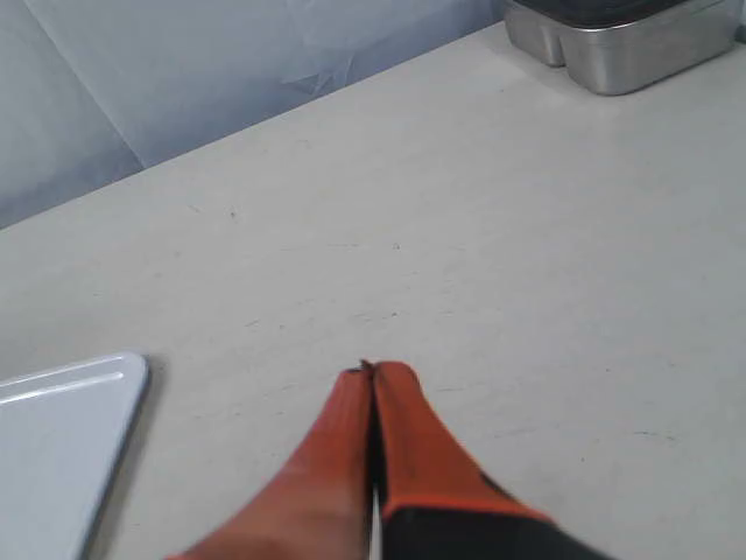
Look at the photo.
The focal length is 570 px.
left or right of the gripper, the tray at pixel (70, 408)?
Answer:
Left.
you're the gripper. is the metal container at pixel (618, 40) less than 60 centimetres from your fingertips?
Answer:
Yes.
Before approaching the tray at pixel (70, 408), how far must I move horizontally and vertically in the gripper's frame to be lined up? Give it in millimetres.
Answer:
Left 202 millimetres; down 159 millimetres.
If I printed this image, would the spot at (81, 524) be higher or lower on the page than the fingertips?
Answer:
Lower.
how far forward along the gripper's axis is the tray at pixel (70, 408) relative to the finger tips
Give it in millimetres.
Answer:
Around 232 millimetres.
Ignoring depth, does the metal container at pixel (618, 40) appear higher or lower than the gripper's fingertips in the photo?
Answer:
Higher.
